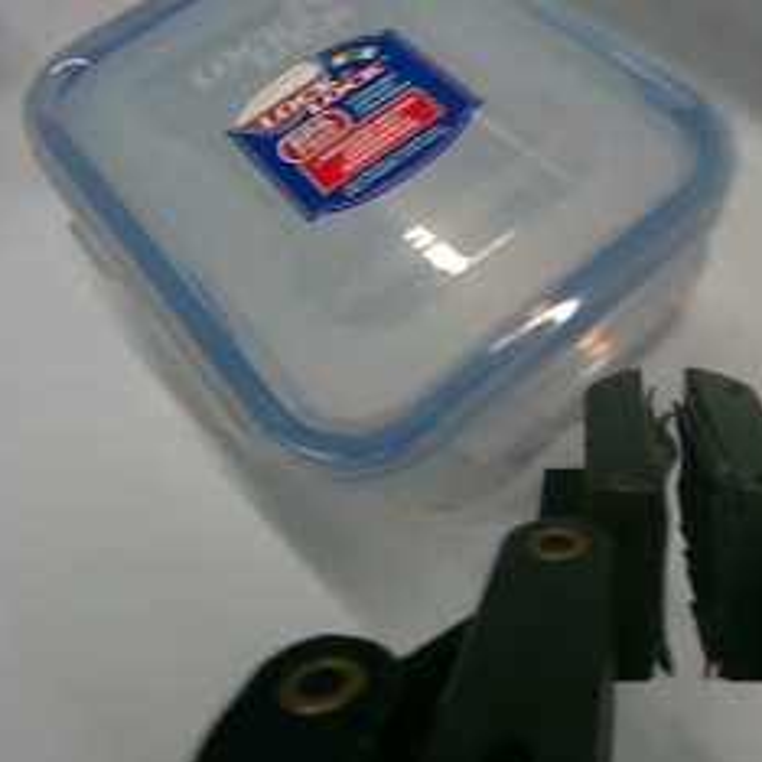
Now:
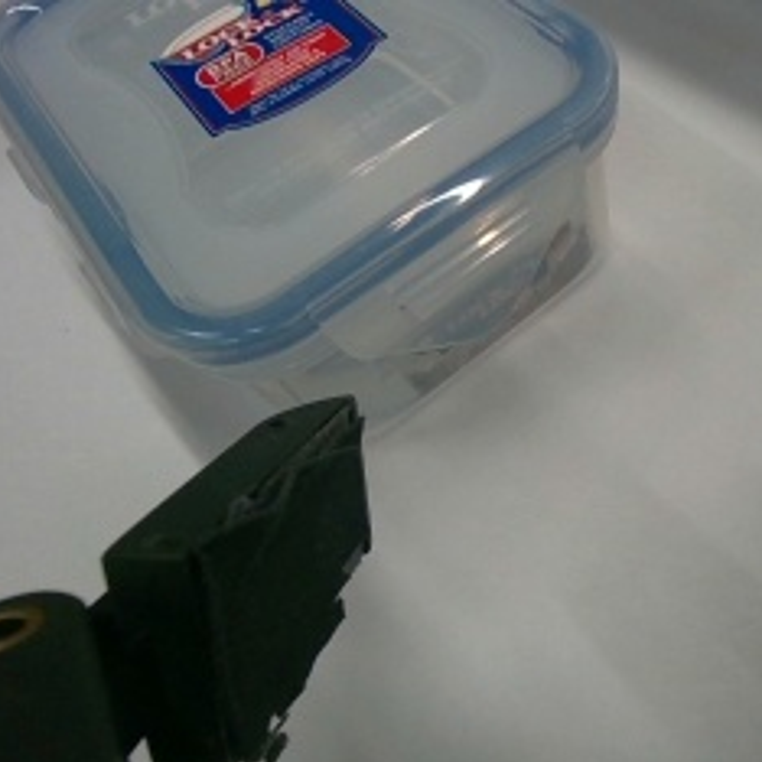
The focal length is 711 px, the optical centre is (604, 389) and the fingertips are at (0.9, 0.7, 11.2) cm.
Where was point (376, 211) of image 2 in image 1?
[500, 309]
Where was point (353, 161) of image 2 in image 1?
[469, 250]
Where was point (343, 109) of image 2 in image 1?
[449, 187]
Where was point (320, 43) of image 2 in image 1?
[412, 110]
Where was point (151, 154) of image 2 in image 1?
[243, 240]
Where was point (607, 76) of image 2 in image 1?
[728, 153]
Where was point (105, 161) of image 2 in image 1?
[192, 247]
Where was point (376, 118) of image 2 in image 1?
[486, 200]
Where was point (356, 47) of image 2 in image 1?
[451, 114]
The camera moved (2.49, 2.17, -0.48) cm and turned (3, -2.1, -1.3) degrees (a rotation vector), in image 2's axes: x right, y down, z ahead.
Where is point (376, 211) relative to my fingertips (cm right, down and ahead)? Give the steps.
Match in image 1: (500, 309)
Lens distortion: small
Corrected for the turn = (500, 309) rotated by (-3, 2.1, 1.3) degrees = (528, 345)
Disparity in x = 528 - 376 = 152 px
Pixels from centre = 528 - 604 = -76 px
Depth = (focal length * move right - pixels from centre * move ahead) / disparity = (711 * 2.49 - (-76) * (-0.48)) / 152 = (1770.39 - 36.48) / 152 = 1733.91 / 152 = 11.4 cm
Right of the camera = (x - centre x) * depth / focal length = (376 - 604) * 11.4 / 711 = -3.7 cm
Down from the camera = (y - centre y) * depth / focal length = (211 - 389) * 11.4 / 711 = -2.9 cm
Offset = (right, down, depth) - fingertips = (-3.7, -2.9, 11.4) - (0.9, 0.7, 11.2) = (-4.6, -3.6, 0.2) cm
If I closed now, would that point be between the fingertips? no
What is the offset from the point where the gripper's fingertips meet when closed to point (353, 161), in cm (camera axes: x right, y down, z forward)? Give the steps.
Match in image 1: (469, 250)
Lens distortion: small
Corrected for the turn = (469, 250) rotated by (-3, 2.1, 1.3) degrees = (500, 286)
Disparity in x = 500 - 353 = 147 px
Pixels from centre = 500 - 604 = -104 px
Depth = (focal length * move right - pixels from centre * move ahead) / disparity = (711 * 2.49 - (-104) * (-0.48)) / 147 = (1770.39 - 49.92) / 147 = 1720.47 / 147 = 11.7 cm
Right of the camera = (x - centre x) * depth / focal length = (353 - 604) * 11.7 / 711 = -4.1 cm
Down from the camera = (y - centre y) * depth / focal length = (161 - 389) * 11.7 / 711 = -3.8 cm
Offset = (right, down, depth) - fingertips = (-4.1, -3.8, 11.7) - (0.9, 0.7, 11.2) = (-5.0, -4.5, 0.5) cm
If I closed now, would that point be between the fingertips? no
